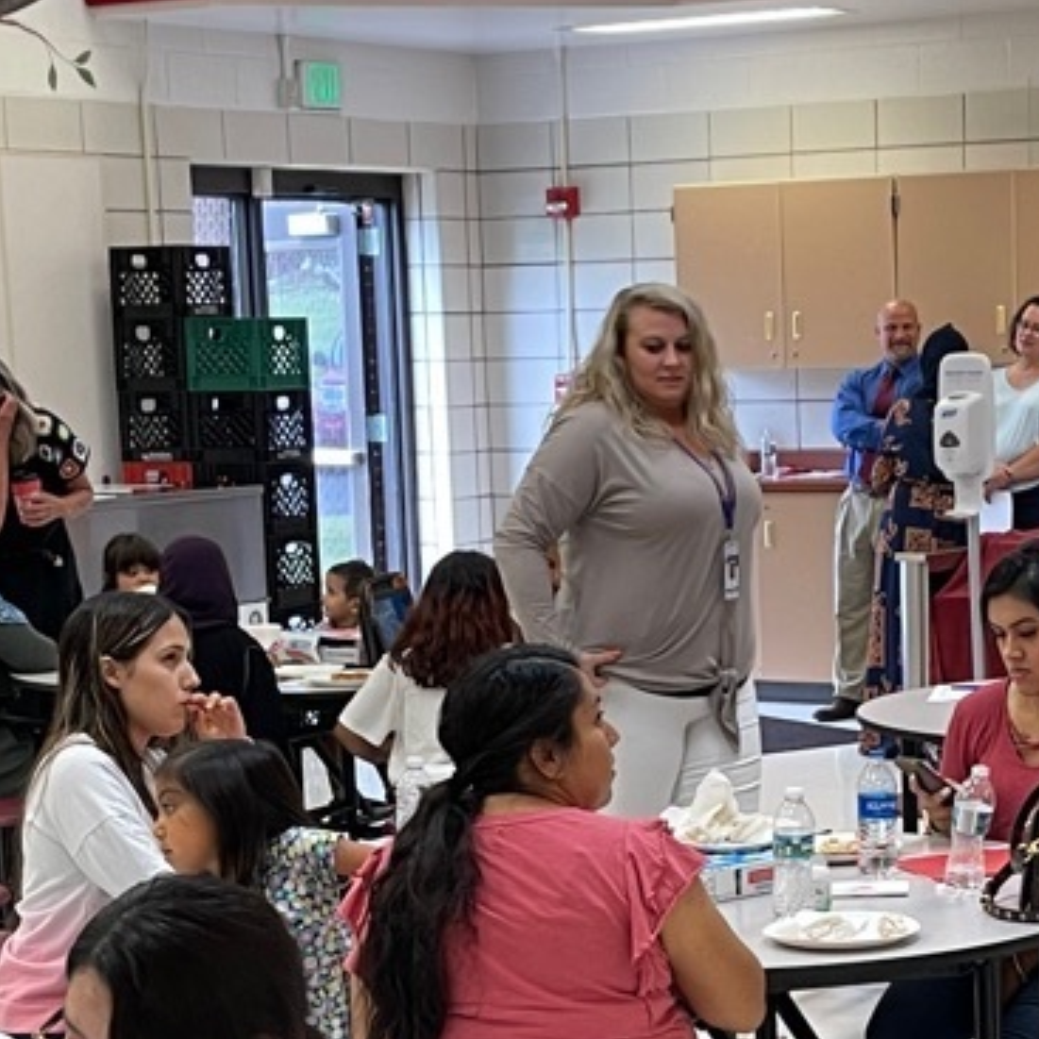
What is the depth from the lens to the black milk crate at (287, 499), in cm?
1123.4
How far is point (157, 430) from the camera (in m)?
10.812
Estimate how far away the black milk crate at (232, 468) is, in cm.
1092.2
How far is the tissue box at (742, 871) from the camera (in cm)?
448.0
